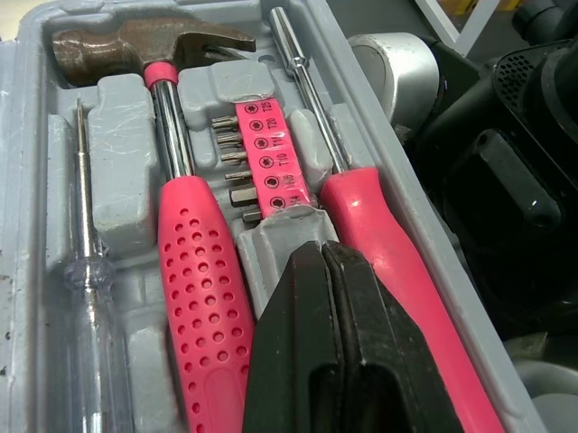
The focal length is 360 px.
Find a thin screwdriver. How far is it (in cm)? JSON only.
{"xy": [352, 198], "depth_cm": 10.7}
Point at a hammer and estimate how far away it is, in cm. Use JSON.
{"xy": [205, 295], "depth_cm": 9.1}
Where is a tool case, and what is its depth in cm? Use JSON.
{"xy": [37, 96], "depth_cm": 11.3}
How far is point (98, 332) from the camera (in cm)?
9.1
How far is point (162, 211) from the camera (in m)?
0.101
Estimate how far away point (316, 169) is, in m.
0.116
